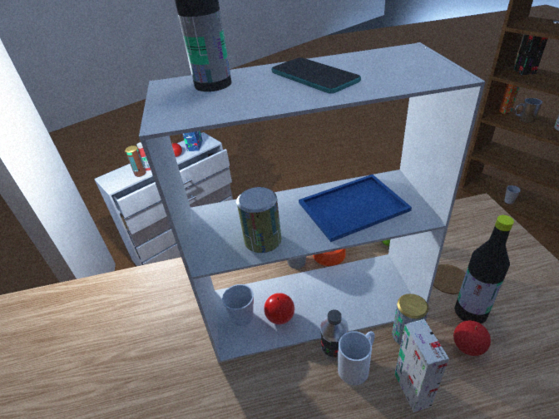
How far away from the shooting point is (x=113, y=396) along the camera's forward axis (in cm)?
86.9

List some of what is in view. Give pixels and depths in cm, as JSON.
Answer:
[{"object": "cup", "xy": [239, 300], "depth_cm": 99.4}, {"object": "can", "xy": [259, 219], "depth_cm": 69.4}, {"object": "tray", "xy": [353, 207], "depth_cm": 83.2}, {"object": "bottle", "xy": [332, 333], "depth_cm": 82.9}]

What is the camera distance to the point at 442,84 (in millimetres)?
589

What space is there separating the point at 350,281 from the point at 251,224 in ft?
1.499

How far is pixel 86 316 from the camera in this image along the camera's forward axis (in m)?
1.046

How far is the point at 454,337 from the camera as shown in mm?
865

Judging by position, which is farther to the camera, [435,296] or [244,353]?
[435,296]

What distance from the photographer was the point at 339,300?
100.6 cm

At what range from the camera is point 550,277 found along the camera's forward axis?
1013 mm

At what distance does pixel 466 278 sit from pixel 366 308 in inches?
9.78

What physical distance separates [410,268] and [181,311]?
0.604 meters

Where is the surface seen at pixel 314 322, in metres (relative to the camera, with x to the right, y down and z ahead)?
(0.086, 0.281, 0.961)

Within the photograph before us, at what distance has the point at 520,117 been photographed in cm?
199.0

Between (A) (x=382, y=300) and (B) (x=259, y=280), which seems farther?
(B) (x=259, y=280)

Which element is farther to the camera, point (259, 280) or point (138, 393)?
point (259, 280)

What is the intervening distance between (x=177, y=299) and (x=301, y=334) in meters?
0.357

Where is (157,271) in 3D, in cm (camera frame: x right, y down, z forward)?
(-35.8, 18.2, 115.1)

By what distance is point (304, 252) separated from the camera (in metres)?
0.745
